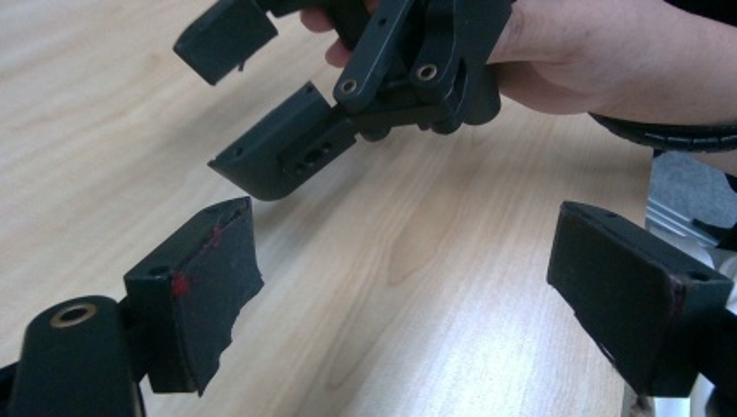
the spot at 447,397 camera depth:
17.2 centimetres
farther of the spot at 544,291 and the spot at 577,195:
The spot at 577,195
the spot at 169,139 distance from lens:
22.6 centimetres
